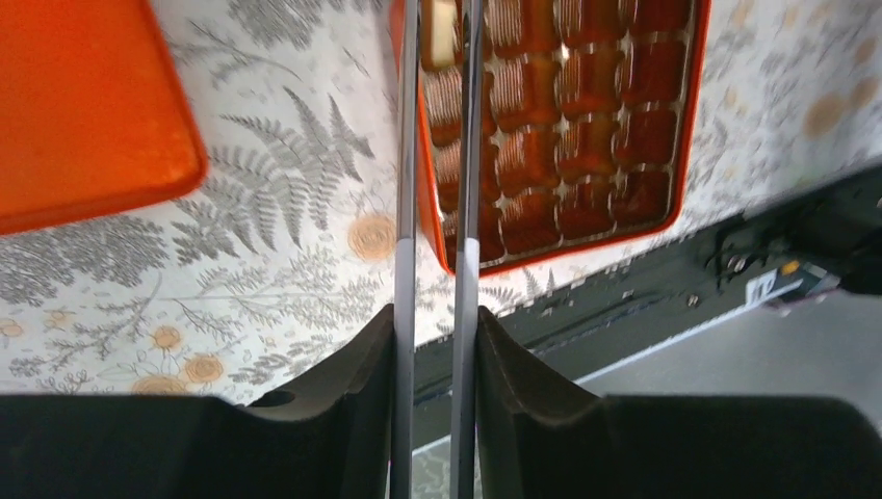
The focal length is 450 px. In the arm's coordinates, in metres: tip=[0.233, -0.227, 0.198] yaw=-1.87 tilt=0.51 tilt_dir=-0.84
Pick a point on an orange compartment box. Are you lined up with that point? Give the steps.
Orange compartment box: at (592, 61)
Where the gripper would land: (364, 168)
Error right in the image ≈ 0.142 m
Error up in the image ≈ 0.071 m
Image right, in the arm's axes = (cos(yaw), sin(yaw)) = (cos(-1.87), sin(-1.87)) = (-0.295, -0.956)
Image up, in the arm's axes = (-sin(yaw), cos(yaw)) = (0.956, -0.295)
Move = error right × image right + error up × image up = 0.142 × (-0.295, -0.956) + 0.071 × (0.956, -0.295) = (0.026, -0.157) m
New position = tip + move = (0.233, -0.227) + (0.026, -0.157) = (0.259, -0.384) m
Length of the move = √(0.026² + (-0.157)²) = 0.159 m
Lined up (within 0.02 m)? 0.159 ≥ 0.02, so no
